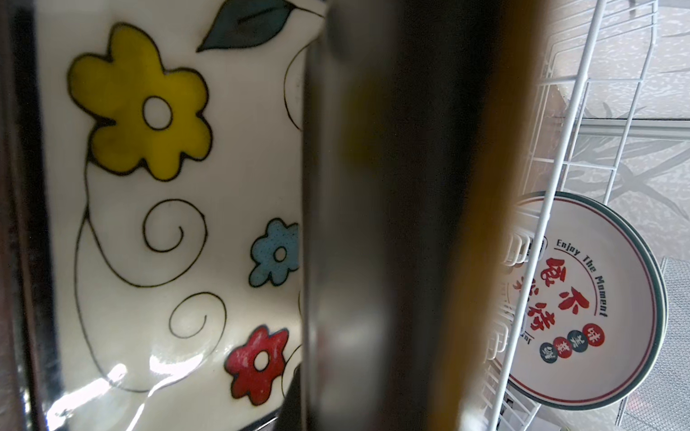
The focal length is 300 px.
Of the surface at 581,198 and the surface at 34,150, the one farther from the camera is the surface at 581,198.
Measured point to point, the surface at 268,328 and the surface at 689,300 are 92.7 cm apart.
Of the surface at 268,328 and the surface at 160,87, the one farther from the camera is the surface at 268,328.
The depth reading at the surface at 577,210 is 30.2 cm.
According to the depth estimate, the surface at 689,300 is 66.9 cm from the camera.
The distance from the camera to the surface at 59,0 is 8.7 cm.
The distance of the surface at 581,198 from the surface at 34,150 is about 38.4 cm.
